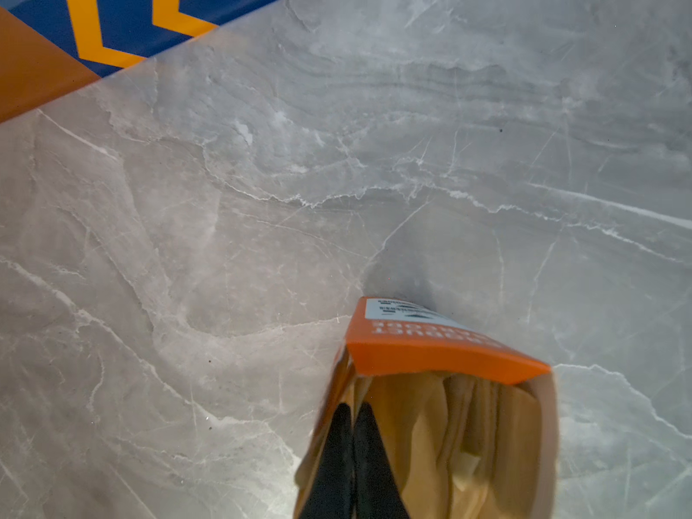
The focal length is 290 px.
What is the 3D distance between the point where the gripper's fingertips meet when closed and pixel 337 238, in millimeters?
127

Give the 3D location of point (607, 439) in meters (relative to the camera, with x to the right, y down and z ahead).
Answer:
(0.144, 0.093, 0.157)

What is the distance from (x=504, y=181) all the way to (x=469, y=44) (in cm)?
9.8

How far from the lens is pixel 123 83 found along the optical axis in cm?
27.2

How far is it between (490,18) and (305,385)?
0.892 ft

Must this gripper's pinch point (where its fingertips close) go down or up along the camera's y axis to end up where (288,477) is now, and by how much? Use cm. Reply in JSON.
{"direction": "down", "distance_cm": 8.6}

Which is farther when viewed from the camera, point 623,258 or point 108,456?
point 108,456

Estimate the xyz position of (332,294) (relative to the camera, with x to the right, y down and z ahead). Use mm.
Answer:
(-9, 22, 203)

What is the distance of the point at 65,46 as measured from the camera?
0.273m

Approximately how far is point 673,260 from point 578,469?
123 mm

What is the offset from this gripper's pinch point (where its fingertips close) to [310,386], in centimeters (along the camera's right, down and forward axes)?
(-2.7, 3.2, 10.4)

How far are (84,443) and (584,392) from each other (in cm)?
35.1

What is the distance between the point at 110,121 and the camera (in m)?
0.270

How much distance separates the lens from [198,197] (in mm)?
238

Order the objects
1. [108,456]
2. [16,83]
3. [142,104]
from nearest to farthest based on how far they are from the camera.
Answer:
1. [108,456]
2. [142,104]
3. [16,83]

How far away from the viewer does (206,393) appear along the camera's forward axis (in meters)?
0.217

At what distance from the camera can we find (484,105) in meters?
0.192

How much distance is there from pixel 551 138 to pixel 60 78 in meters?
0.446

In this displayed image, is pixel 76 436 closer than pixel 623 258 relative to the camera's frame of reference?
No

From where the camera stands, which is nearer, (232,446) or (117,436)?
(232,446)

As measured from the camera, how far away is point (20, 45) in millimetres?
264

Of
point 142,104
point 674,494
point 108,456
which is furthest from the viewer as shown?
point 142,104

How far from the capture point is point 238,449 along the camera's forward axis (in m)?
0.207

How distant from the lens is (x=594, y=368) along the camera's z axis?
162mm

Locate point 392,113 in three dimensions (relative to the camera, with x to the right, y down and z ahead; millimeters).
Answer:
(34, -100, 207)

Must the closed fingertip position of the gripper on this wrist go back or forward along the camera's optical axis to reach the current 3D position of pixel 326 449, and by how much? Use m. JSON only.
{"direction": "back", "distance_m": 0.021}

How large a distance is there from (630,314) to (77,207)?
1.379ft
